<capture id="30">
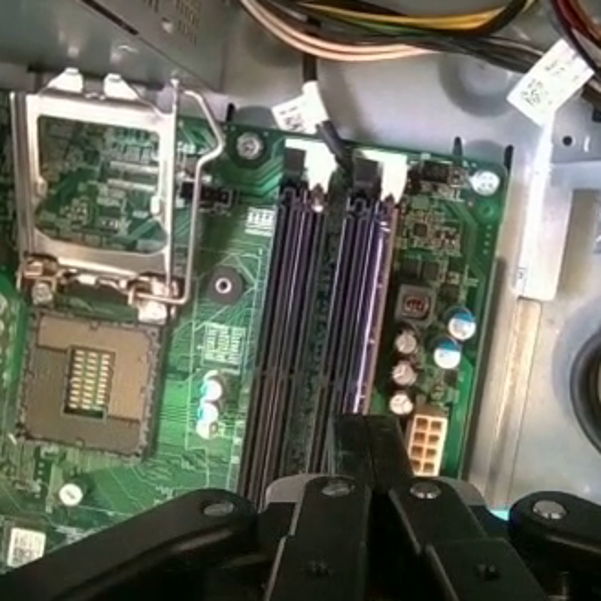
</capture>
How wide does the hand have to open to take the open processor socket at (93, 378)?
4.0 cm
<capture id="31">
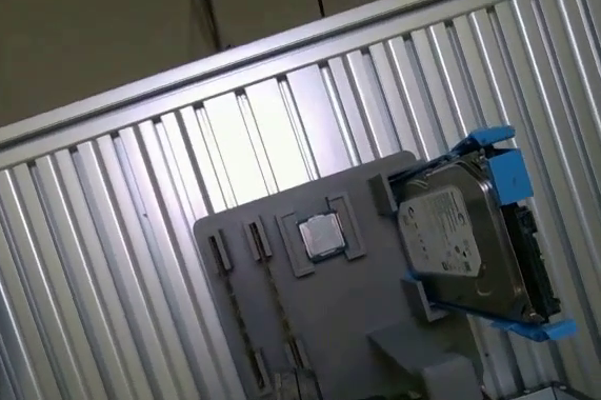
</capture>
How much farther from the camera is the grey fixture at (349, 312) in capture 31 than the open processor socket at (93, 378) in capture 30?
14.0 cm
